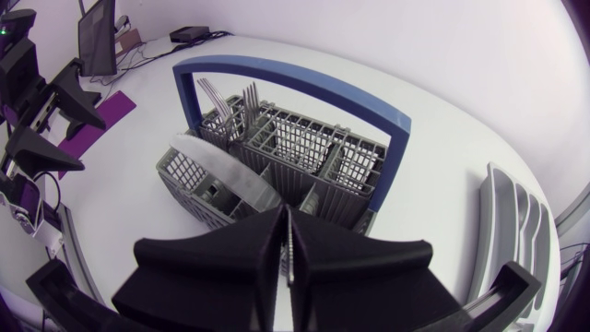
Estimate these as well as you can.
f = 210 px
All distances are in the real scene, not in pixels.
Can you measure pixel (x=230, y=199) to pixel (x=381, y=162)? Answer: 17.2 cm
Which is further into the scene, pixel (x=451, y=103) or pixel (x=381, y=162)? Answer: pixel (x=451, y=103)
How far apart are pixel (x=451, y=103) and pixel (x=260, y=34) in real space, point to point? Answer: 77.3 cm
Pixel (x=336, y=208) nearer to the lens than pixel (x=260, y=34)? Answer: yep
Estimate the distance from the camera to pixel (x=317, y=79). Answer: 11.8 cm
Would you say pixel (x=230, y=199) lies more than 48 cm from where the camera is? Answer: nope
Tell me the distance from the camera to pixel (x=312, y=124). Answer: 23.7 cm
